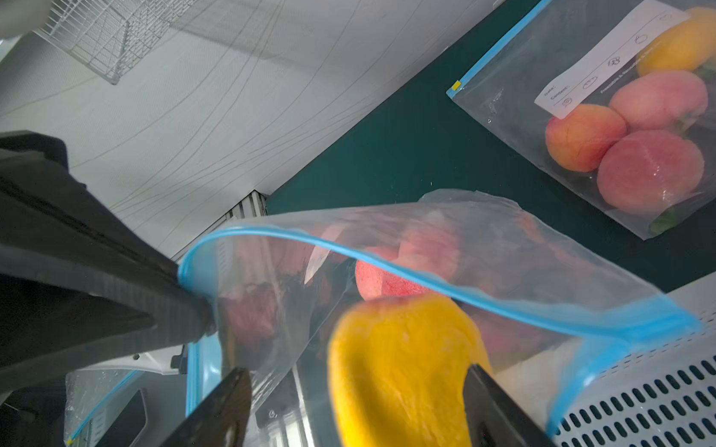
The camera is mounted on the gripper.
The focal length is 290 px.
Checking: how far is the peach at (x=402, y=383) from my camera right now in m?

0.111

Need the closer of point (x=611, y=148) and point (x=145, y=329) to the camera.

point (x=145, y=329)

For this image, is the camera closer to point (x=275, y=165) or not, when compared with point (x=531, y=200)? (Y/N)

N

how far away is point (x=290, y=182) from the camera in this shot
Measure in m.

0.593

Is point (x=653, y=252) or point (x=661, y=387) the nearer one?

point (x=661, y=387)

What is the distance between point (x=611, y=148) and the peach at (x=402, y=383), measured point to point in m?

0.335

